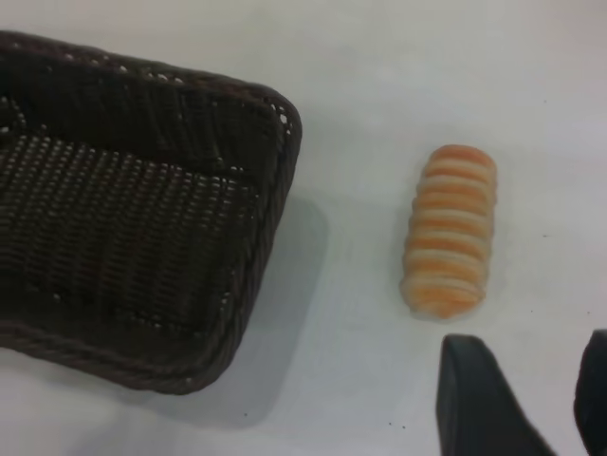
Prompt: The bread @ (448, 244) — real length?
Response: 142mm

Prompt: Find the true width of the bread @ (448, 244).
Response: 61mm

